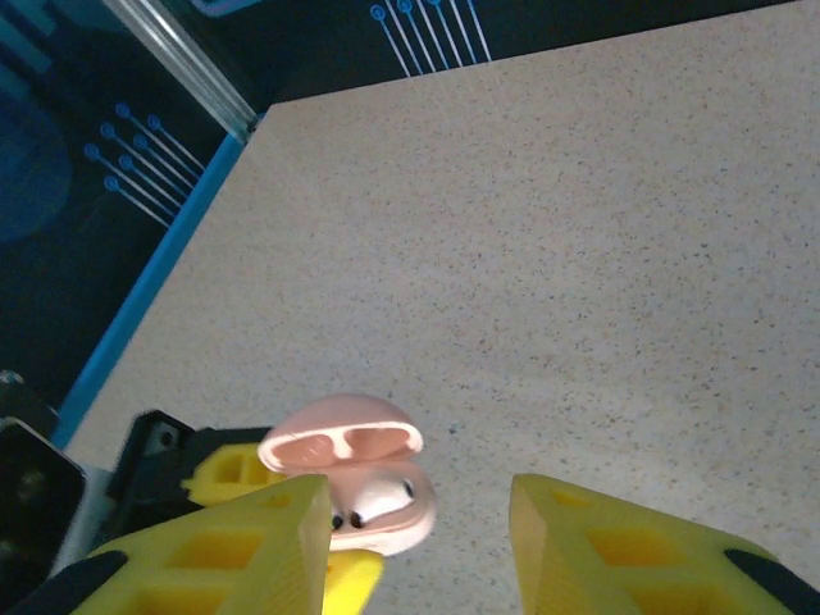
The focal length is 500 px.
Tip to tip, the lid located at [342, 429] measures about 4.2 cm.
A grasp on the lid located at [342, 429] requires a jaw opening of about 2.0 cm.
